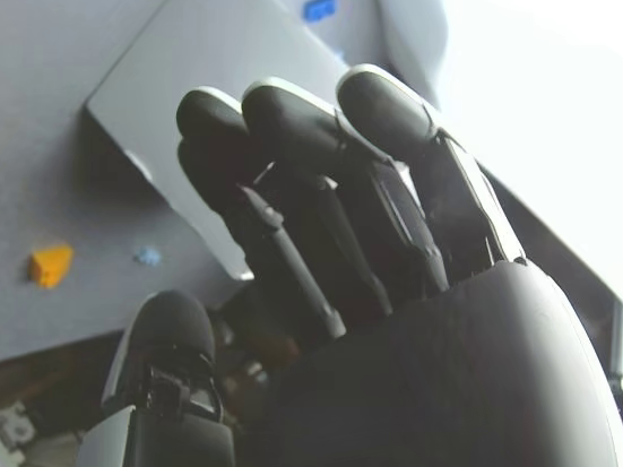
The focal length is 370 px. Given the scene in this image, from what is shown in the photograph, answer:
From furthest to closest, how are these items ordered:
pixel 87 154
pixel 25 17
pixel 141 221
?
1. pixel 141 221
2. pixel 87 154
3. pixel 25 17

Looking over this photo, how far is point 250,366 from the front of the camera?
2.297 m

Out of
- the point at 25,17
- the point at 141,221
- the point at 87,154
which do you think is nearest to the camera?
the point at 25,17

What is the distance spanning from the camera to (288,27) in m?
0.232

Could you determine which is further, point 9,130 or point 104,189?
point 104,189

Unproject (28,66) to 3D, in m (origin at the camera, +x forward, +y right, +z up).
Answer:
(0.235, -0.165, 0.098)

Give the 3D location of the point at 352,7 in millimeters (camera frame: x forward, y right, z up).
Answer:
(398, 43, 232)

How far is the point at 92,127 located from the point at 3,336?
27.8cm

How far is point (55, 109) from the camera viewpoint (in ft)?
0.874

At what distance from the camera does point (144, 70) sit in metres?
0.263

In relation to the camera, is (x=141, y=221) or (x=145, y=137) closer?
(x=145, y=137)

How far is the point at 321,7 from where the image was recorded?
35.6 cm

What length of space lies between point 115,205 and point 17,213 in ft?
0.274

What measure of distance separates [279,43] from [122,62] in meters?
0.114

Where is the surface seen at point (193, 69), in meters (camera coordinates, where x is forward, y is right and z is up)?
(0.251, -0.074, 0.104)

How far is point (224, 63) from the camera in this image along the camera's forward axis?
9.62 inches

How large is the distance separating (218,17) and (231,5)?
0.011 metres

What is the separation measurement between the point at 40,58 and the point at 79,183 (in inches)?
4.60

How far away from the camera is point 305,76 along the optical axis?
0.742 feet

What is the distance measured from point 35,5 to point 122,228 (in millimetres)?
239

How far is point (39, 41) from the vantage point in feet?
0.752

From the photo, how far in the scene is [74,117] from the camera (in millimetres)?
280

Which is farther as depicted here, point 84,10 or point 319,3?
point 319,3
